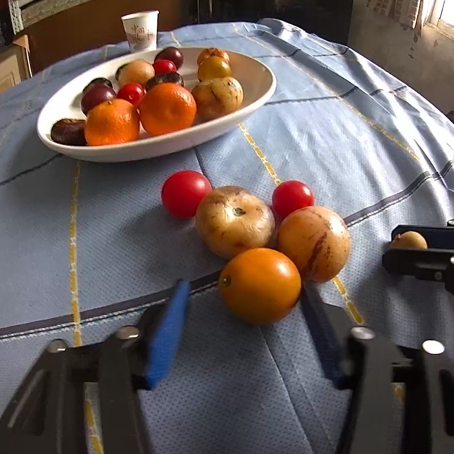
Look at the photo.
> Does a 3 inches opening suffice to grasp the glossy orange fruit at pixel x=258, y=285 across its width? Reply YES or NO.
YES
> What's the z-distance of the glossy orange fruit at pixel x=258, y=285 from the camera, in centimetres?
10.4
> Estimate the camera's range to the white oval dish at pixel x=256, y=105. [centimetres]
18.4
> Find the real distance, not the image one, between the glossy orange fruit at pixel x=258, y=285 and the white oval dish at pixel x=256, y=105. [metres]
0.143
